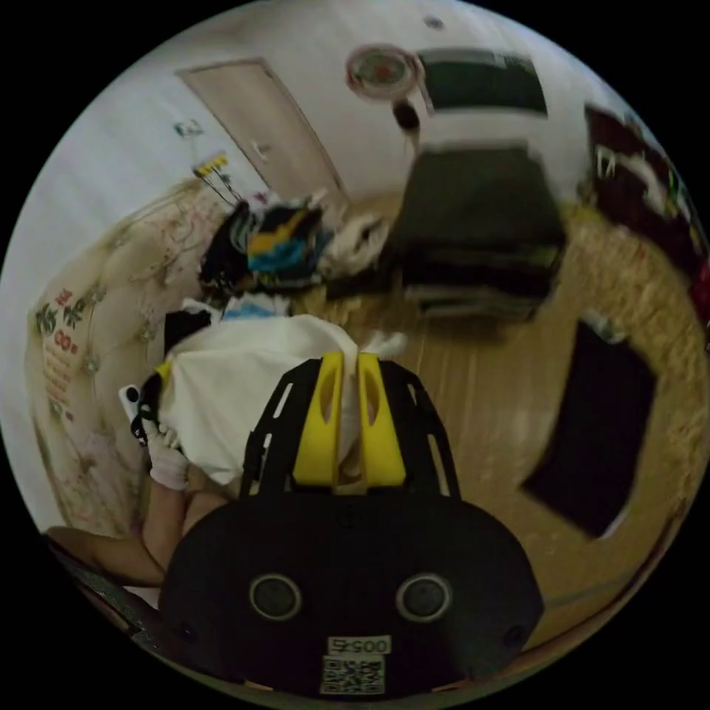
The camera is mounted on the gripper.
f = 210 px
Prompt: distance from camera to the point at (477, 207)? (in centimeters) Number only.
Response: 29

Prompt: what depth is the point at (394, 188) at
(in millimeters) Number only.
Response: 2164

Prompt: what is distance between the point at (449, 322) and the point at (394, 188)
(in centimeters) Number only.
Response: 274

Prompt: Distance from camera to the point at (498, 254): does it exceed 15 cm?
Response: Yep

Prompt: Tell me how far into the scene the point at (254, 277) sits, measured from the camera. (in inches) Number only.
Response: 32

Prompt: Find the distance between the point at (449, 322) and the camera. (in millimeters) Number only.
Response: 499

